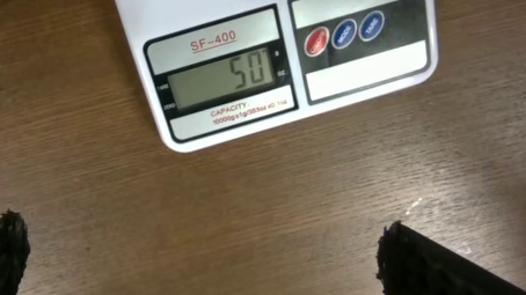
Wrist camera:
tool-frame up/down offset to the grey LCD display ... up: 0.5 cm
the grey LCD display forward offset from fingertips along the gripper's axis ... 10.9 cm
the grey LCD display left-right relation to gripper ... right
